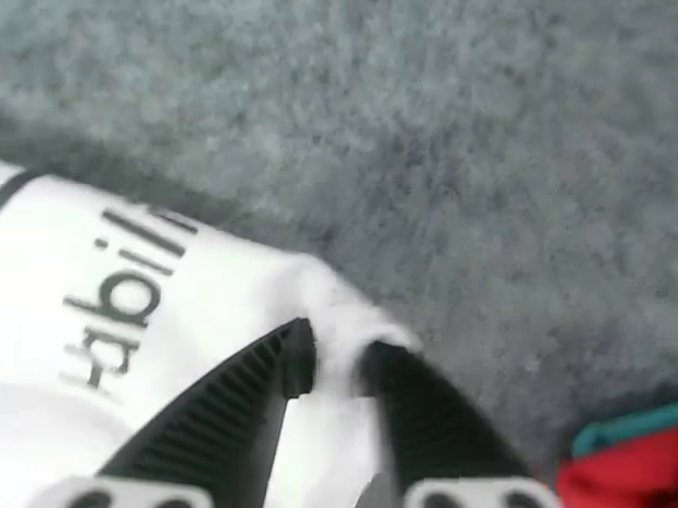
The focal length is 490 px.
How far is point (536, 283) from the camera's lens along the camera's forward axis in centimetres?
12.8

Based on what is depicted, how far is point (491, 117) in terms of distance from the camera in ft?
0.37

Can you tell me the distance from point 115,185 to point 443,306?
0.09 m

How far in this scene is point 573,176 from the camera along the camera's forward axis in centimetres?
11.8

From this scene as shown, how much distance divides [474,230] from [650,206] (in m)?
0.04

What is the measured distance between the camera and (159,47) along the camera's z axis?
110 mm

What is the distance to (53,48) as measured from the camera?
11.3 cm

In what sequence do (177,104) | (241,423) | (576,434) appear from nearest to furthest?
(241,423) < (177,104) < (576,434)

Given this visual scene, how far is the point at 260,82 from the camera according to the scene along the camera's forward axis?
113 mm

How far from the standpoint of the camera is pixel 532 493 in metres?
0.08

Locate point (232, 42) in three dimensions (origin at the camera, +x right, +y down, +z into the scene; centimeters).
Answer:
(-2.3, -4.7, 10.9)

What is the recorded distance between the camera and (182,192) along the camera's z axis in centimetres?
12.2

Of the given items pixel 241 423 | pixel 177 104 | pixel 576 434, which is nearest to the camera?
pixel 241 423

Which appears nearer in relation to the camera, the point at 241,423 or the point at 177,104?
the point at 241,423

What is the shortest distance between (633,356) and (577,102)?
0.07 meters

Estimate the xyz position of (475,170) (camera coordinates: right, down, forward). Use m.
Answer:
(0.033, -0.020, 0.118)

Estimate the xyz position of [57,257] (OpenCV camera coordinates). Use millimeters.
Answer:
(-69, 1, 123)

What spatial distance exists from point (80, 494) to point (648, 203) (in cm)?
13.2

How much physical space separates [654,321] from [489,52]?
0.08 meters

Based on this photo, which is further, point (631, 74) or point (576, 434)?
point (576, 434)

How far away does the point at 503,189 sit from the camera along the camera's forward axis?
119 millimetres

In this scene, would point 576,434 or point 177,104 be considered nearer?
point 177,104
